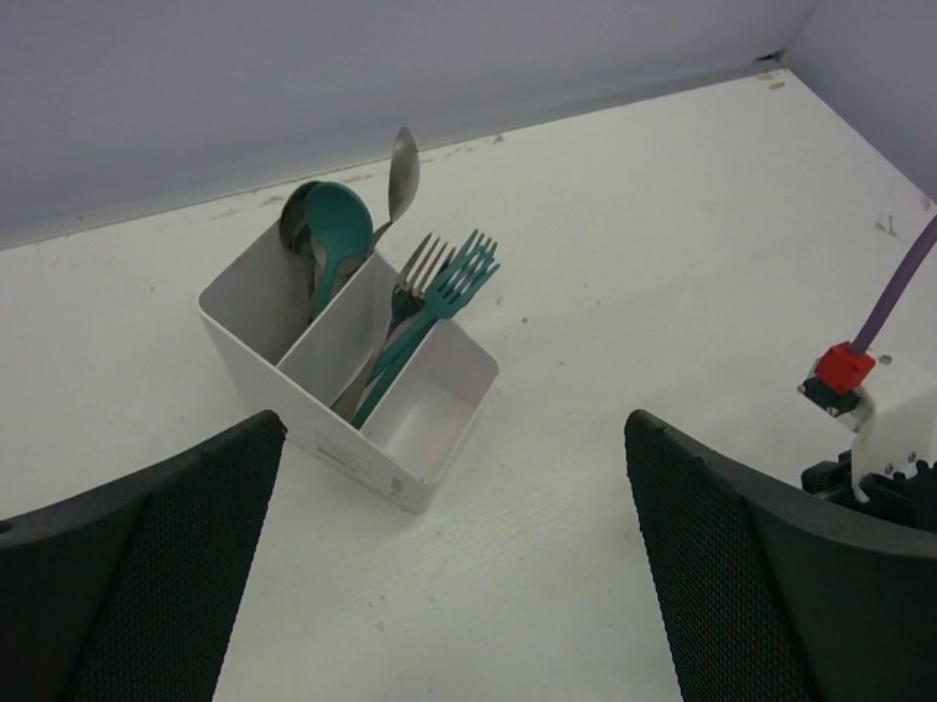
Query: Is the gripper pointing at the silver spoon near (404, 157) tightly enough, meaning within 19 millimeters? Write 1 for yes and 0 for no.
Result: 0
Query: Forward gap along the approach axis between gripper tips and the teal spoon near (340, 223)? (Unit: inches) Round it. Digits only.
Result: 7
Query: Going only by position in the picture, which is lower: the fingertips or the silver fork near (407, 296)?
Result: the fingertips
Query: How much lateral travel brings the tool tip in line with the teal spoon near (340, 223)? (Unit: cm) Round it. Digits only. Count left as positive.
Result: 7
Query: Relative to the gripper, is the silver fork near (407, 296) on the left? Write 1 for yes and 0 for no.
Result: 1
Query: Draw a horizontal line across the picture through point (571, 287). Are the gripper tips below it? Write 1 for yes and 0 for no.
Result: 1
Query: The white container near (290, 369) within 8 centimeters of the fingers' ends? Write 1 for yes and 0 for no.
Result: 0
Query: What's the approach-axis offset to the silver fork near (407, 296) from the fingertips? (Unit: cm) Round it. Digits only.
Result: 18
